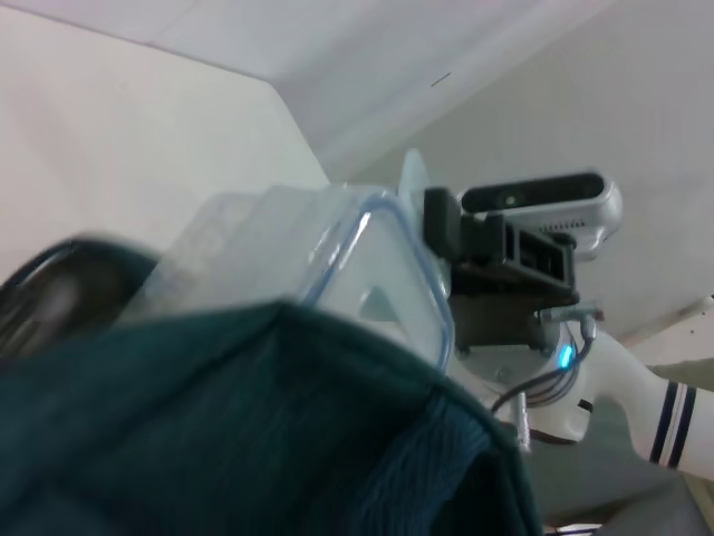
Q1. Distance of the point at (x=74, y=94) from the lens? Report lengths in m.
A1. 0.494 meters

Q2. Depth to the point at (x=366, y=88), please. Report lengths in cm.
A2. 105.6 centimeters

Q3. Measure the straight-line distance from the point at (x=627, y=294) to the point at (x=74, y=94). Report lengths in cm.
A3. 138.1 centimeters

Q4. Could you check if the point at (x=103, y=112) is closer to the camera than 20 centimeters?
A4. No

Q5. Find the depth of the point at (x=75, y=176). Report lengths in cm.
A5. 45.1 centimeters

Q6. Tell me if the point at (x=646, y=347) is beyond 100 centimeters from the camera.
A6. Yes

